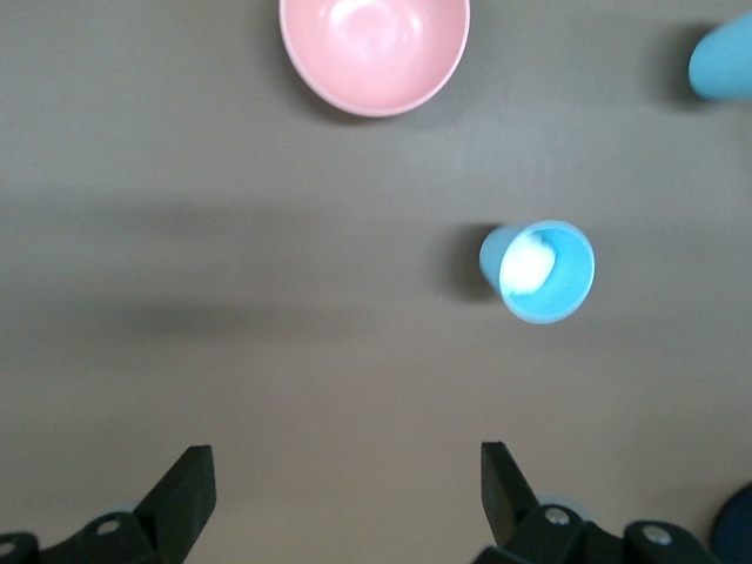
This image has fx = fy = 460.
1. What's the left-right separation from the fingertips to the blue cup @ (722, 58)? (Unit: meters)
0.285 m right
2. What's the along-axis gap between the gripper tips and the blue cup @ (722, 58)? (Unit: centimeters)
21.8 cm
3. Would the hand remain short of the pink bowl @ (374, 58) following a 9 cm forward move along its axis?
yes
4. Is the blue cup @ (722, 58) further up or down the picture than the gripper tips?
up
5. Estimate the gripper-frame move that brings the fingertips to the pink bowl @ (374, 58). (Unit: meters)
0.009 m right, 0.213 m up, 0.215 m forward
